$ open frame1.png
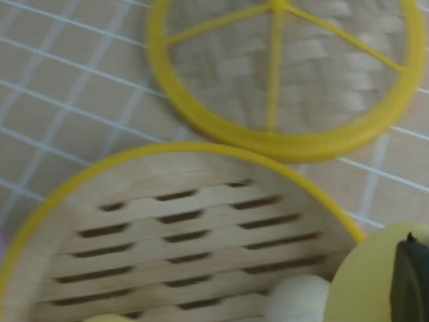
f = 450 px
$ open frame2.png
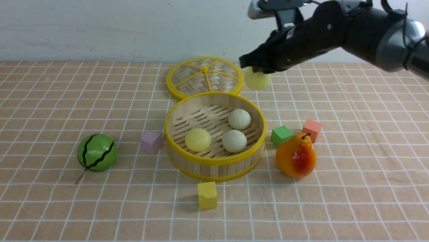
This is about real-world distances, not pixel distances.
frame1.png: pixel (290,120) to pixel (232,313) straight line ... 13.9 cm.
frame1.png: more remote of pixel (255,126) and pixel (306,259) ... Pixel (255,126).
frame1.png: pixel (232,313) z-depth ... 27.1 cm.
